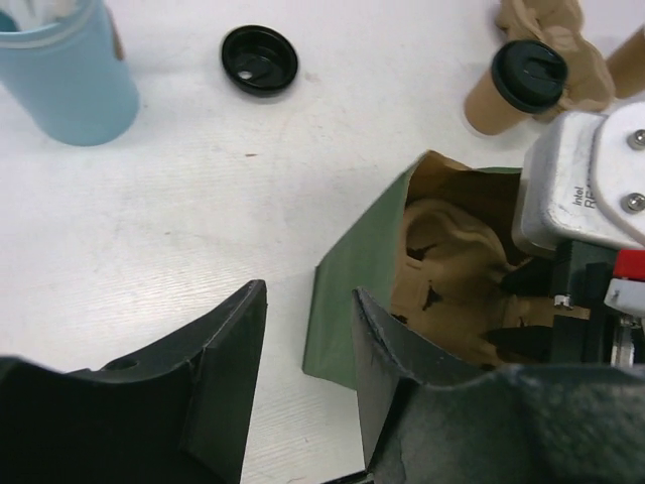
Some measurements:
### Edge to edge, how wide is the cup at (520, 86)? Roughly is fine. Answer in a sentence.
The breadth of the cup at (520, 86) is about 3 in.

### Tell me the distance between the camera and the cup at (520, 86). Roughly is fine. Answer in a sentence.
The cup at (520, 86) sits 16 in from the camera.

